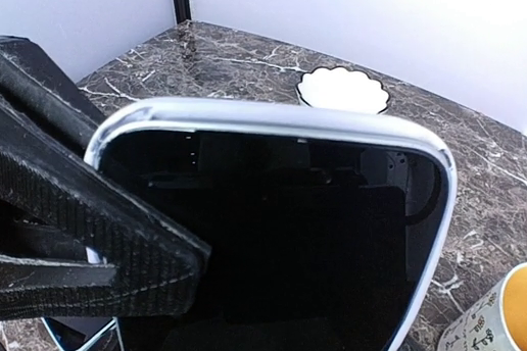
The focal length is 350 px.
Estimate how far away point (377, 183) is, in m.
0.064
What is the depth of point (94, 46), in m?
0.677
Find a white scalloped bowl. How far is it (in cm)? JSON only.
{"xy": [341, 89], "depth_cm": 52.9}
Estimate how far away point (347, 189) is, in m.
0.065
